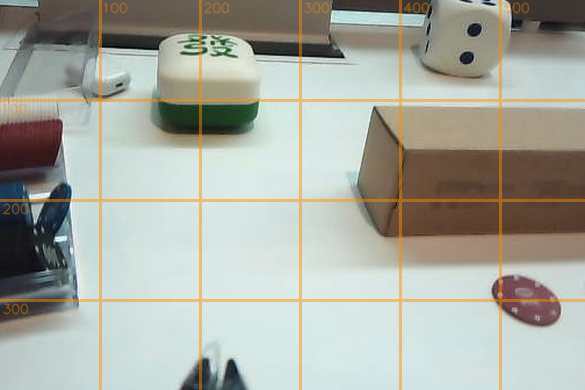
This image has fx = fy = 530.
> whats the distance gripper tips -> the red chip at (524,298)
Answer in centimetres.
~27.4 cm
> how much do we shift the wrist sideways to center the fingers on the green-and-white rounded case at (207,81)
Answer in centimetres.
left by 4.1 cm
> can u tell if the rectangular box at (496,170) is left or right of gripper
right
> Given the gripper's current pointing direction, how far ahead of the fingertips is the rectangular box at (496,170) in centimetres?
~23.1 cm
